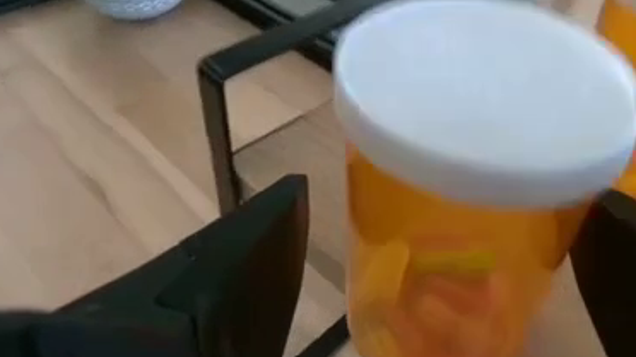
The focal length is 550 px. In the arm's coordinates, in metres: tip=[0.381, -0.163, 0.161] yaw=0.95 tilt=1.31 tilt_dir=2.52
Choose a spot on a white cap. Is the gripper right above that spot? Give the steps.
White cap: pixel (491, 96)
Spot straight below the gripper: (438, 206)
Offset right in the image: about 0.005 m
Offset up in the image: about -0.010 m, after correcting for the viewing angle (in raw pixels, the point is above the landing spot)
Image right, in the arm's axes = (cos(yaw), sin(yaw)) = (cos(0.95), sin(0.95)) = (0.582, 0.813)
Image up, in the arm's axes = (-sin(yaw), cos(yaw)) = (-0.813, 0.582)
Move = offset right * image right + offset up * image up = 0.005 * (0.582, 0.813) + (-0.010) * (-0.813, 0.582) = (0.011, -0.002) m
Goal = tip + move = (0.381, -0.163) + (0.011, -0.002) = (0.392, -0.165) m
Distance to move = sqrt(0.011^2 + (-0.002)^2) = 0.011 m
Lined up (within 0.02 m)? 0.011 < 0.02, so yes
